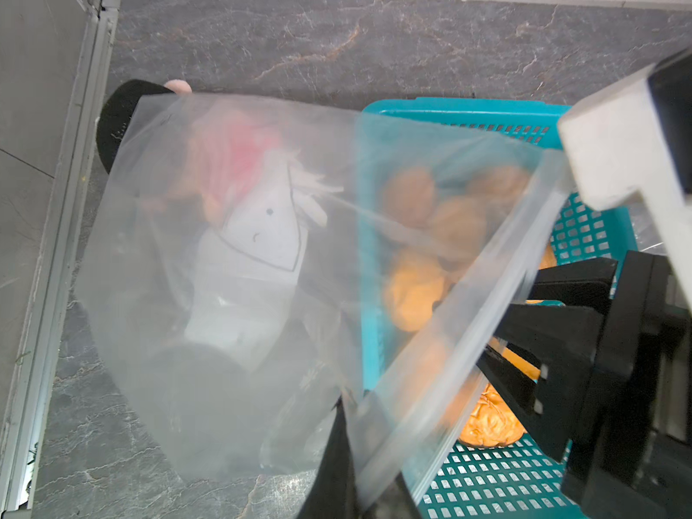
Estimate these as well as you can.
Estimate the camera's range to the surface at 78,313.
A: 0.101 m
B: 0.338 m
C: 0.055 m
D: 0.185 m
B

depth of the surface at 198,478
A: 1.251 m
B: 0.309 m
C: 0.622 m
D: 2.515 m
B

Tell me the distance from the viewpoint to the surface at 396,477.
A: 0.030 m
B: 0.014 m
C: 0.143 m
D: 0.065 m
D

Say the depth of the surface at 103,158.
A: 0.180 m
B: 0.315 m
B

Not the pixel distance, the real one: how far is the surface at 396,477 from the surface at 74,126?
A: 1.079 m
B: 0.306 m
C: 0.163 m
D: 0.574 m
D

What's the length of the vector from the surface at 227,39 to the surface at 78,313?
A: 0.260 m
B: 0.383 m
B

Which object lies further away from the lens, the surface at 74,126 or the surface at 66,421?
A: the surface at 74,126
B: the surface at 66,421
A

